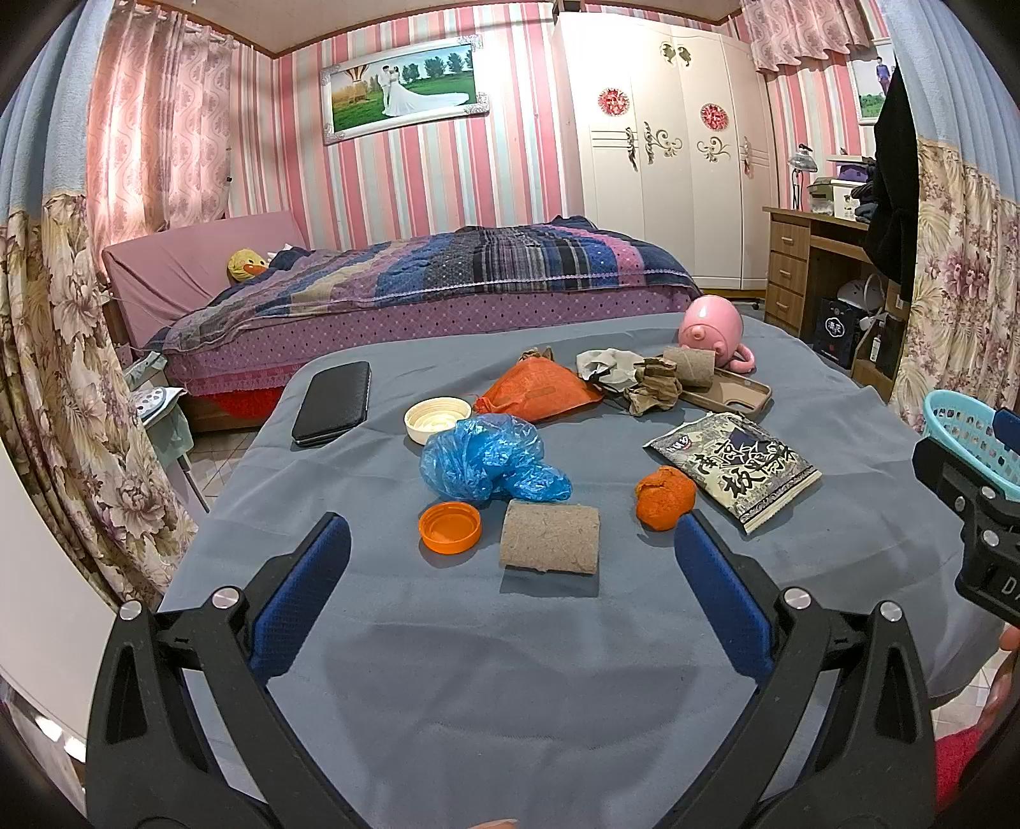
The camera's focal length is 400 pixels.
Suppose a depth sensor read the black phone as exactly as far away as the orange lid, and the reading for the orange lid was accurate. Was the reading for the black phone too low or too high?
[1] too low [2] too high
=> 1
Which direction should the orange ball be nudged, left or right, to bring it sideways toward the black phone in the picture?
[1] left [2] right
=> 1
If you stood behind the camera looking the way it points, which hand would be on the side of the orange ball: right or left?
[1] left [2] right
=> 2
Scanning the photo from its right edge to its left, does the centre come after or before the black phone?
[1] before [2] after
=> 1
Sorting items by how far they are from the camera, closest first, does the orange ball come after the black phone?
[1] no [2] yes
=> 1
